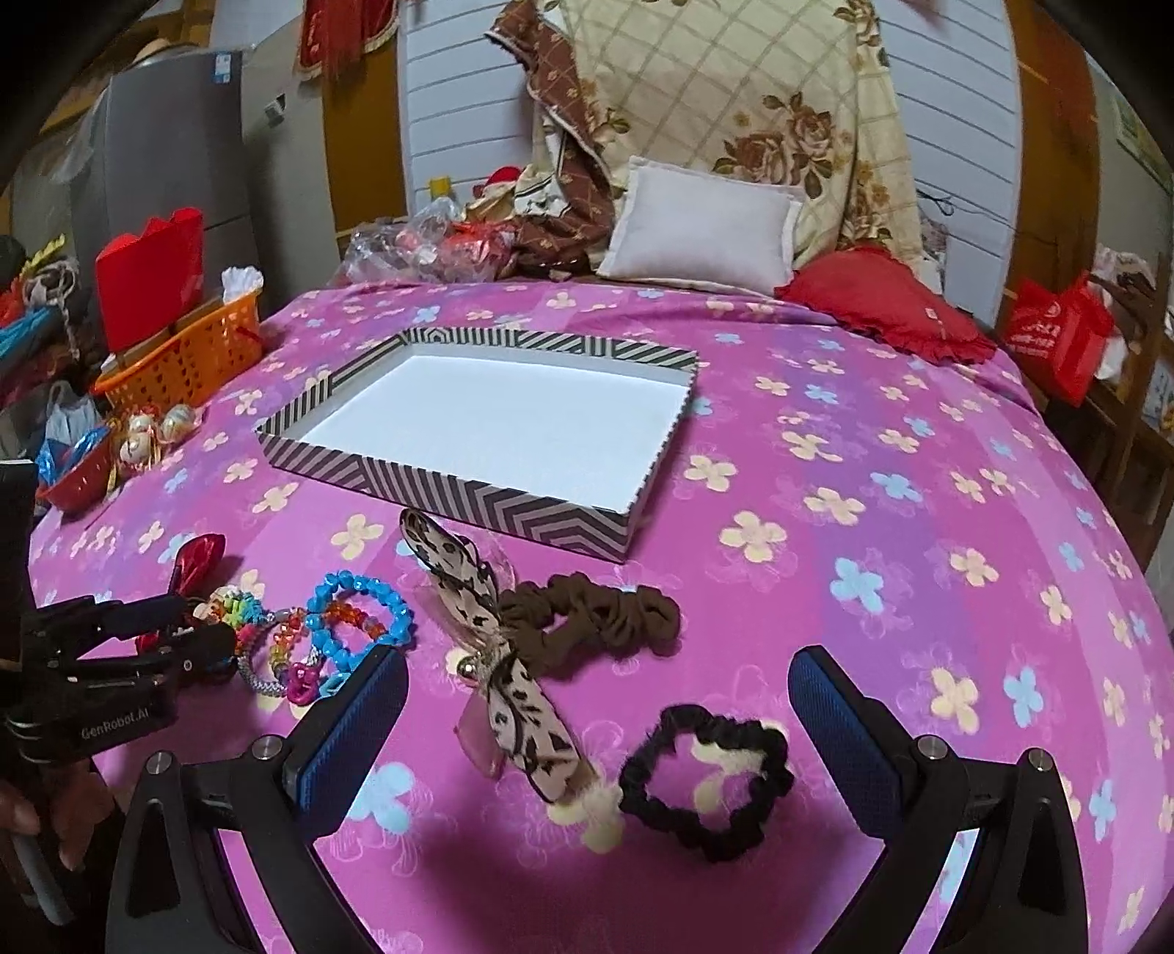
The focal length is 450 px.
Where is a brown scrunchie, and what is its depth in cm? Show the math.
Location: (593, 613)
Opposite edges: (508, 637), (675, 601)
Size in pixels = sqrt((675 - 508)^2 + (637 - 601)^2) = 171 px
Real size: about 7.3 cm
Distance = focal length * real size / size in pixels = 450 * 7.3 / 171 = 19.2 cm
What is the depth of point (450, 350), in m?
0.456
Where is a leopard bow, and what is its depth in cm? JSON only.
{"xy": [506, 660], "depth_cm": 17.1}
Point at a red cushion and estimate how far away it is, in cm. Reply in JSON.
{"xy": [888, 302], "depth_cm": 56.3}
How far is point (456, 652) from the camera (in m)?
0.204
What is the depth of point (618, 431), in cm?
34.1
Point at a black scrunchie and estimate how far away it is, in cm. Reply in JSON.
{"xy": [704, 778], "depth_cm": 15.7}
